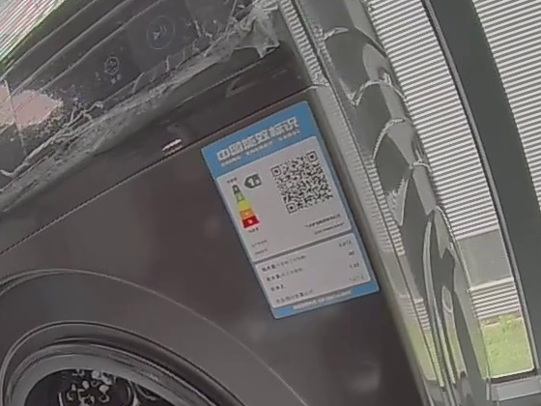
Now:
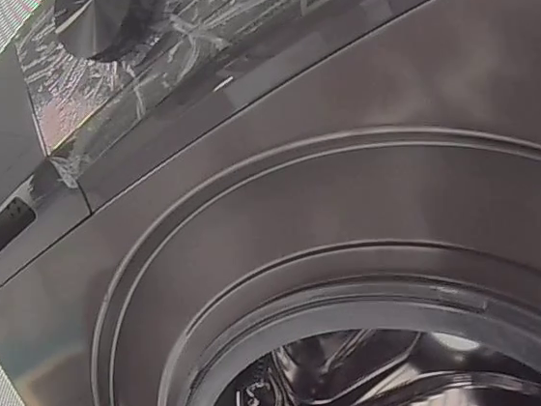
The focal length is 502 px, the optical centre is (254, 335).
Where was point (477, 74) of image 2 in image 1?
[108, 248]
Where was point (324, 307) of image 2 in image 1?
[64, 355]
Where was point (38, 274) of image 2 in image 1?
out of view
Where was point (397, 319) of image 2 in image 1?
[105, 367]
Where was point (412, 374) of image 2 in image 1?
hidden
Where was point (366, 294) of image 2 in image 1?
[83, 352]
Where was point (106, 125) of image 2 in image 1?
out of view
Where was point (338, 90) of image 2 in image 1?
[50, 247]
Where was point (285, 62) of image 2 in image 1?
[24, 229]
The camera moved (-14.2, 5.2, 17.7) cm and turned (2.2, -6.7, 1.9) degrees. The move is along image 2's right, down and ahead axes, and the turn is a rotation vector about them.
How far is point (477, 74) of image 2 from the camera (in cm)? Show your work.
In image 1: (108, 248)
Lens distortion: too large to triangulate
Depth ≈ 16.1 cm
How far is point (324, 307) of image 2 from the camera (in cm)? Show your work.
In image 1: (64, 355)
Lens distortion: too large to triangulate
Depth ≈ 23.9 cm
